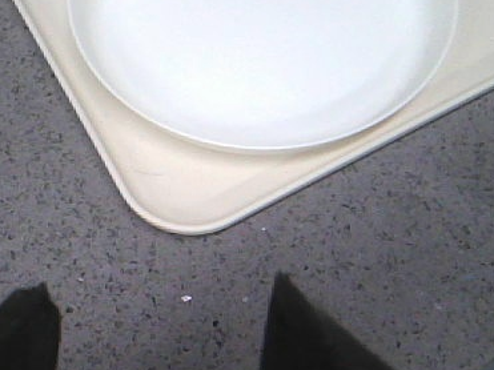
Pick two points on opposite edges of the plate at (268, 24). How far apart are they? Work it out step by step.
Physical size ≈ 17.9 cm
Edges: (71, 24), (454, 24)
Size in pixels = 454 - 71 = 383 px
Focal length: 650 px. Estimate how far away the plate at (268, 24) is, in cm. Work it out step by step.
Depth = focal length · physical size / size in pixels = 650 · 17.9 / 383 = 30.4 cm
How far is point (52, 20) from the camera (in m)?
0.34
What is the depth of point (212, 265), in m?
0.27
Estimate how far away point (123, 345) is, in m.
0.26
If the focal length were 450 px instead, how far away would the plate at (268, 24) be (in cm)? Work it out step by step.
Depth = focal length · physical size / size in pixels = 450 · 17.9 / 383 = 21.0 cm
